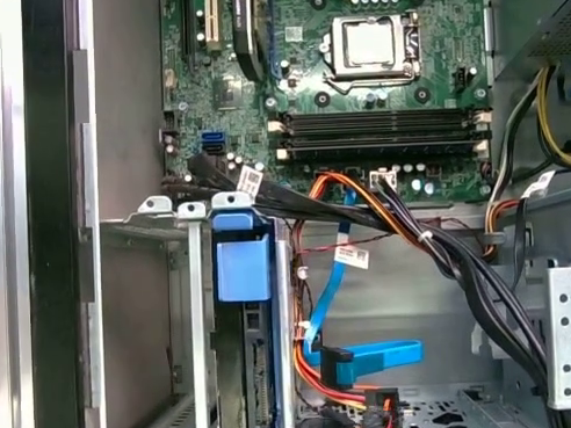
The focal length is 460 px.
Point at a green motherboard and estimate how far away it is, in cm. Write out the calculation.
Location: (414, 23)
Endpoints: (163, 89), (488, 89)
Span in the image = 488 - 163 = 325 px
Real span: about 24.4 cm
Depth = focal length * real span / span in the image = 460 * 24.4 / 325 = 34.5 cm
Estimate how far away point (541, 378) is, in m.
0.224
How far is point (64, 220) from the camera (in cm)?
18.7
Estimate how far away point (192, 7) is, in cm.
34.0
